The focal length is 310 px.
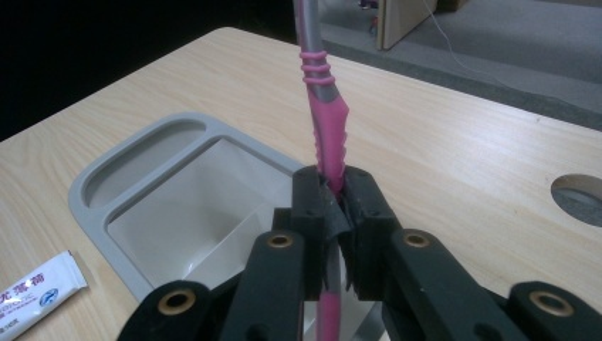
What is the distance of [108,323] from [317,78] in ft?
0.751

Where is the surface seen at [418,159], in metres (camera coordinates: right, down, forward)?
(0.107, -0.009, 0.280)

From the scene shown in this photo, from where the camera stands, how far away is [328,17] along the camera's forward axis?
6.727ft

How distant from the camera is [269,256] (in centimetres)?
6.5

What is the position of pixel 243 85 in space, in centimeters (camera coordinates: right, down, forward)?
(-7.4, -10.9, 39.9)

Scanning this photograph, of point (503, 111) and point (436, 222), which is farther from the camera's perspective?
point (503, 111)

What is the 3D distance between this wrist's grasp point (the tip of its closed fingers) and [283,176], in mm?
39

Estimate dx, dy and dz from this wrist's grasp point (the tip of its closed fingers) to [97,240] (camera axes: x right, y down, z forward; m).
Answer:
(-0.089, 0.021, 0.009)

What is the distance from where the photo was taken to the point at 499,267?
207 mm

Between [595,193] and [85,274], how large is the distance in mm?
411

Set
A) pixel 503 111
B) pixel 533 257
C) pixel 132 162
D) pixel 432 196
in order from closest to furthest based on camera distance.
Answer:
pixel 132 162
pixel 533 257
pixel 432 196
pixel 503 111

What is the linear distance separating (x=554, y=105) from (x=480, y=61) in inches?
16.04

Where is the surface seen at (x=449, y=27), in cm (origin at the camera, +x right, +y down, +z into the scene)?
(85.6, -81.9, 176.2)

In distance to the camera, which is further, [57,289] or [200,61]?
[200,61]

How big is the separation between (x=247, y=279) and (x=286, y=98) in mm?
329

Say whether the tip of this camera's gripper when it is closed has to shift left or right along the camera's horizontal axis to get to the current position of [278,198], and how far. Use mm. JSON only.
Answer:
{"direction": "left", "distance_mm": 21}

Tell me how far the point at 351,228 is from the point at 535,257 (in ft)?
0.652

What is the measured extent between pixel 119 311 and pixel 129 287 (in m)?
0.146

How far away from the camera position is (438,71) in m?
1.496

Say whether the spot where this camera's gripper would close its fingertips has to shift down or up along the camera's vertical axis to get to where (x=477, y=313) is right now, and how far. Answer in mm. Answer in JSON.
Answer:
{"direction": "down", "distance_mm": 17}

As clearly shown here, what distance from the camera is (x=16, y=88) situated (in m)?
0.577

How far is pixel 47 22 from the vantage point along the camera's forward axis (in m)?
0.573

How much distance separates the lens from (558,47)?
4.936 ft

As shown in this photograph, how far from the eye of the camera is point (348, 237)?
0.274ft

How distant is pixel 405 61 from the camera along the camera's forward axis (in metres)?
1.587

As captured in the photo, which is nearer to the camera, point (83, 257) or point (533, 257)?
point (533, 257)

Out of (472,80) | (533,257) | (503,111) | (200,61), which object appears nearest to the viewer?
(533,257)
